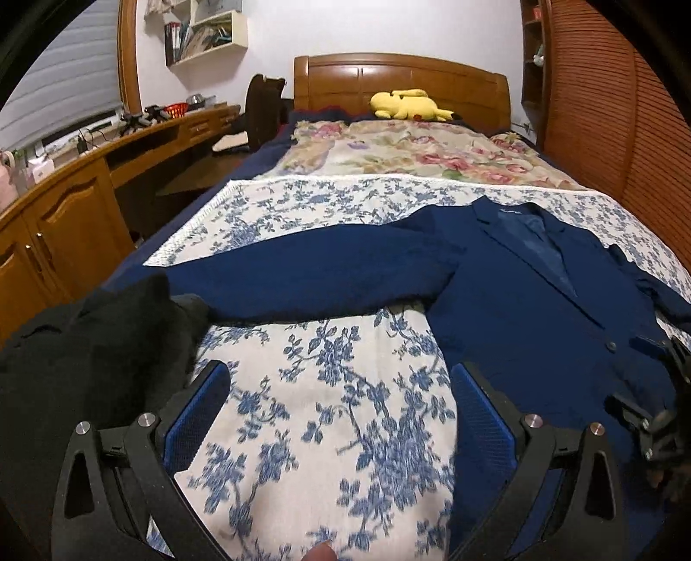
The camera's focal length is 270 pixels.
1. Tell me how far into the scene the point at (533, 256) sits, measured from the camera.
0.334 m.
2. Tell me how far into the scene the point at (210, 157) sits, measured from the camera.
1.231 m.
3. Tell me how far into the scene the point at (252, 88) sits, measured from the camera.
0.825 m.
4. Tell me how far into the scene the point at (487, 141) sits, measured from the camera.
1.099 m.
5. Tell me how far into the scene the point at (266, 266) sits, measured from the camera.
0.312 m.
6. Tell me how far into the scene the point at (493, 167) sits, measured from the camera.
0.773 m.
